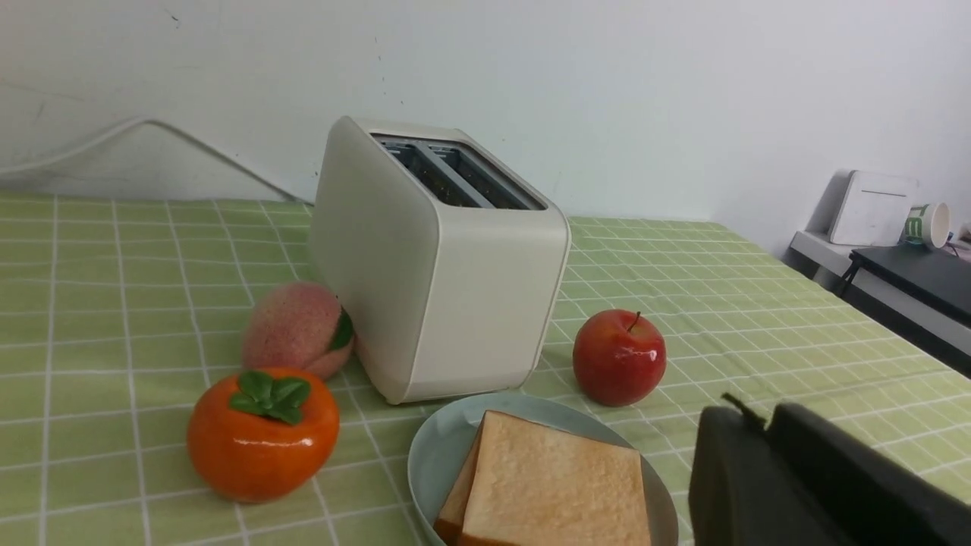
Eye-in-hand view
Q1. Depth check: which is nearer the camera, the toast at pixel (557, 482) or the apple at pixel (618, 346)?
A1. toast

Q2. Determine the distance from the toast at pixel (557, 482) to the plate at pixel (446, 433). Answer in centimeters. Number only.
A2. 9.6

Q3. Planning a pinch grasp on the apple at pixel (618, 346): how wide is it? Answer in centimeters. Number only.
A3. 7.6

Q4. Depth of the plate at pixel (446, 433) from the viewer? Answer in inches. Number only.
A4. 19.4

